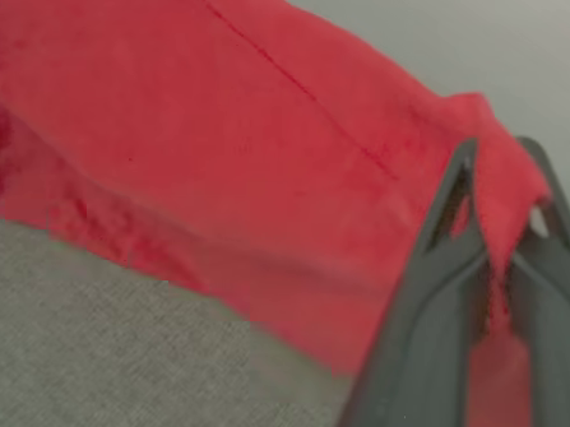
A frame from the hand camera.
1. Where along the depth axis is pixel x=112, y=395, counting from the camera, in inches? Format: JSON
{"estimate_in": 9.9}
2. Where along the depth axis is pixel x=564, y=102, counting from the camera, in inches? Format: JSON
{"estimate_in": 14.6}
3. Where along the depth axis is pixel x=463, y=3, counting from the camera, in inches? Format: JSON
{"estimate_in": 14.8}
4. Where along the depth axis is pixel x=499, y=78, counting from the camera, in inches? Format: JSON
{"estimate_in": 15.5}
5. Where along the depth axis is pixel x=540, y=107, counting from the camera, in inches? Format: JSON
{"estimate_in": 15.3}
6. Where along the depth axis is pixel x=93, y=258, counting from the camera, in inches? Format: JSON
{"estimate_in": 11.2}
